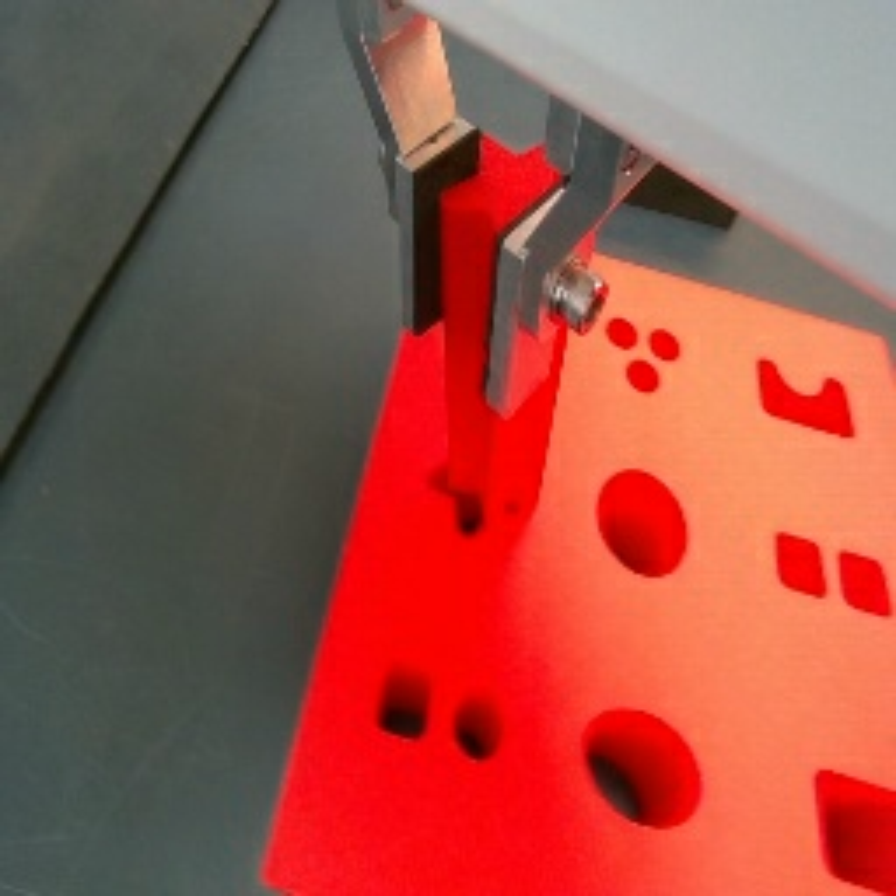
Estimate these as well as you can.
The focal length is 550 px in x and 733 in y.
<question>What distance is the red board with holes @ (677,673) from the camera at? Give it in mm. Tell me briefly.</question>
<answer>The depth is 190 millimeters.</answer>
